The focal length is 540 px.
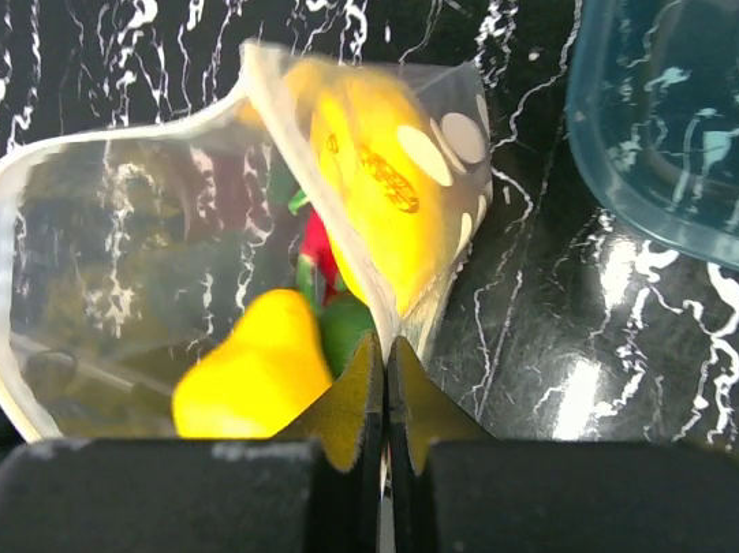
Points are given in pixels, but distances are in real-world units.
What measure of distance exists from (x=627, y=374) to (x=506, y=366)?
0.254 ft

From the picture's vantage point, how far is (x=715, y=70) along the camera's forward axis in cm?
30.0

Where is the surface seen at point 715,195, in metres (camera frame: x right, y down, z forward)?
(0.205, -0.048, 0.306)

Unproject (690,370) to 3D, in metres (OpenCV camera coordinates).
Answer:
(0.199, 0.058, 0.321)

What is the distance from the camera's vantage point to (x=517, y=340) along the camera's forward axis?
0.360 meters

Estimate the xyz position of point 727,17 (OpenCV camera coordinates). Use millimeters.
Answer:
(205, -149, 295)

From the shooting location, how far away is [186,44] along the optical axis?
0.438m

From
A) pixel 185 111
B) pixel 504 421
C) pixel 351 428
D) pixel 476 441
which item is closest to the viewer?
pixel 476 441

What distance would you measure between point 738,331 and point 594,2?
0.208 m

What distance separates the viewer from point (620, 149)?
1.063 ft

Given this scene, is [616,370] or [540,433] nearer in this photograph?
[616,370]

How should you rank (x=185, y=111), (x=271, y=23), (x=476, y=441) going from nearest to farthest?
1. (x=476, y=441)
2. (x=271, y=23)
3. (x=185, y=111)

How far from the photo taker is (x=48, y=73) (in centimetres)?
49.8

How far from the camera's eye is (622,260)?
1.081 feet

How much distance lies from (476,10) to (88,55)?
0.344 m

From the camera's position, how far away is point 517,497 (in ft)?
0.103

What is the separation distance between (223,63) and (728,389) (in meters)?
0.425

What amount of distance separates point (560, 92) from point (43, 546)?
0.359 meters

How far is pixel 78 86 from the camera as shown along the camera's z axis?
486mm

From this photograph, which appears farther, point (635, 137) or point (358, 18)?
point (358, 18)

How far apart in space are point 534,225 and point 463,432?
0.289 meters

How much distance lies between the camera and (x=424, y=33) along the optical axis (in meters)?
0.363

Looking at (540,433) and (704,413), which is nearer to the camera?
(704,413)
